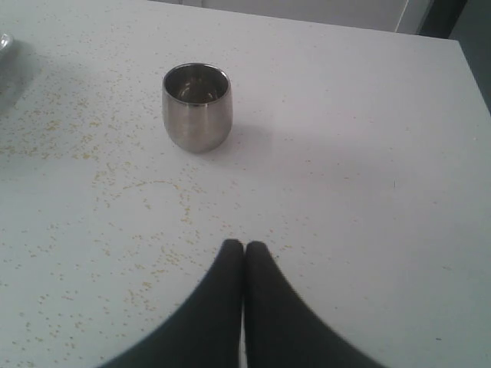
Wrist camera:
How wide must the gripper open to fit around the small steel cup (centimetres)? About 7.0 cm
